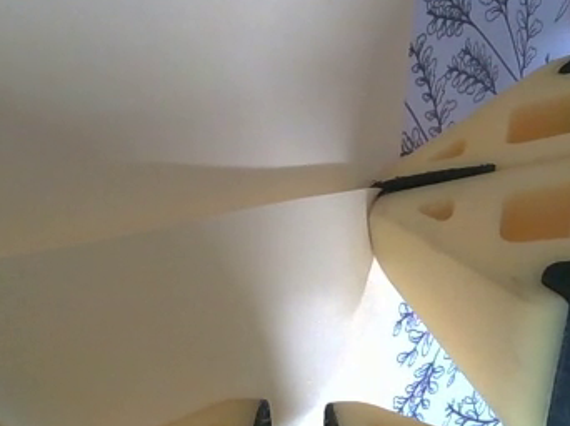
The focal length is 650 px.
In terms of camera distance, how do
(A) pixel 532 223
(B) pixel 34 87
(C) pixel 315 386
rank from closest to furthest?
(B) pixel 34 87, (A) pixel 532 223, (C) pixel 315 386

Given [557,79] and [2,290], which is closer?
[2,290]

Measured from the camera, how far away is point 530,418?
0.09m

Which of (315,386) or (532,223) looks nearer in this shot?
(532,223)

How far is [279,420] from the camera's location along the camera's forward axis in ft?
0.36

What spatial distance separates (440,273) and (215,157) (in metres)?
0.04

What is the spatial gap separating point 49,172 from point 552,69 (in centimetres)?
7.9

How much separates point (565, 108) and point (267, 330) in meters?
0.06

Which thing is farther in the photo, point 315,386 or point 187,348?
point 315,386

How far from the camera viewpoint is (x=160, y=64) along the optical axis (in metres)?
0.08

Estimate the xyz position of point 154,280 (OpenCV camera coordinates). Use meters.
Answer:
(-0.018, 0.009, 0.088)

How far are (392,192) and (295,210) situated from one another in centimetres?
1.6

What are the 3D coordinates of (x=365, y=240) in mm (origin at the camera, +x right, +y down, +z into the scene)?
(14, 5, 114)

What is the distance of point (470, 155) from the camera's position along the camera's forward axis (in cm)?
9.9

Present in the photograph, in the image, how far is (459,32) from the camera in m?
0.12

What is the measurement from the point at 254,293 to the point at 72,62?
4.5 centimetres

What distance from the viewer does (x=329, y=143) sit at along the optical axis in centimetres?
10.2

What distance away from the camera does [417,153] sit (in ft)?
0.35

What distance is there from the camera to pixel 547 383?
0.08 meters

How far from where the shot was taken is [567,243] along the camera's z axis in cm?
7.8

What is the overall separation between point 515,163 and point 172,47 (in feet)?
0.17

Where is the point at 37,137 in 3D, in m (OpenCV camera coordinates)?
(-0.027, -0.008, 0.071)

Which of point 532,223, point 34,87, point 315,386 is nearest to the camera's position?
point 34,87
